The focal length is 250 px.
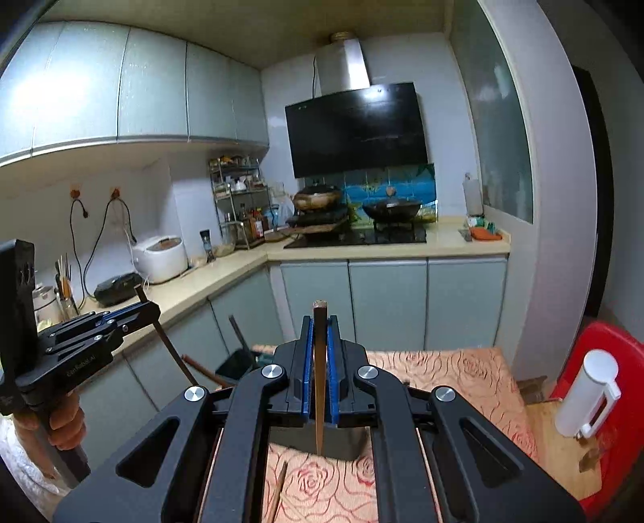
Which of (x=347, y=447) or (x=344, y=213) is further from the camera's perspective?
(x=344, y=213)

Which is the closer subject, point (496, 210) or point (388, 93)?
point (496, 210)

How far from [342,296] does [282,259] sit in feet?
1.175

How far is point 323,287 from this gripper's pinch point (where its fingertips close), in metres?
1.108

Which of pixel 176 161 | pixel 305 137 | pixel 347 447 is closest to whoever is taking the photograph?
pixel 347 447

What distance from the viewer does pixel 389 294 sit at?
111.7cm

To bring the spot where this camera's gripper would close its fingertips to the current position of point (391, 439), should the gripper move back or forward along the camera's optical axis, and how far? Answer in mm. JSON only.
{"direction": "back", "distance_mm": 81}

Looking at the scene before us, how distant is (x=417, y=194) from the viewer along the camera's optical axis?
142.5 centimetres

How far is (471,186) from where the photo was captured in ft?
3.939

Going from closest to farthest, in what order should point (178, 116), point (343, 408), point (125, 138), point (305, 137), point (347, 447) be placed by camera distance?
point (343, 408) < point (347, 447) < point (125, 138) < point (178, 116) < point (305, 137)

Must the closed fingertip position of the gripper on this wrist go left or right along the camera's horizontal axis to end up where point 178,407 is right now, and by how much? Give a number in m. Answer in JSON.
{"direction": "left", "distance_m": 0.042}

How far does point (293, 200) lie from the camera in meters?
1.359

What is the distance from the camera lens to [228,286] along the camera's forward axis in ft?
3.380

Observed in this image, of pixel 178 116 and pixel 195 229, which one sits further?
pixel 195 229

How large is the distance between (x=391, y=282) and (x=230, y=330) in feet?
2.477

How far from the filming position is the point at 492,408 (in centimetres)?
31.3

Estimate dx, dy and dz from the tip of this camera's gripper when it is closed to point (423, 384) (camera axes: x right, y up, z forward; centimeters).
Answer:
(21.1, -20.9, 30.5)

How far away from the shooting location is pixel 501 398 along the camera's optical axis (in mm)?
324

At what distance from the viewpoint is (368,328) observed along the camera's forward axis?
1217 millimetres

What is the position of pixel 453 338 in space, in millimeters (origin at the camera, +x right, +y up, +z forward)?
(659, -368, 1064)

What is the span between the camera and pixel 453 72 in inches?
41.03

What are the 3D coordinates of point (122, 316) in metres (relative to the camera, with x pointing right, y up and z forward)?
(-0.158, -0.042, 0.148)

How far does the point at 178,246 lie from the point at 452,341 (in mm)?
1440

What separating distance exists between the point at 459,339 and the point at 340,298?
0.644m

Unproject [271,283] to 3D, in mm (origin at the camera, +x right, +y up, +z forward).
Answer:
(-266, -108, 1349)

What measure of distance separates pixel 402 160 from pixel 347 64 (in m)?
0.745

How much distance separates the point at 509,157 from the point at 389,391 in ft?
3.634
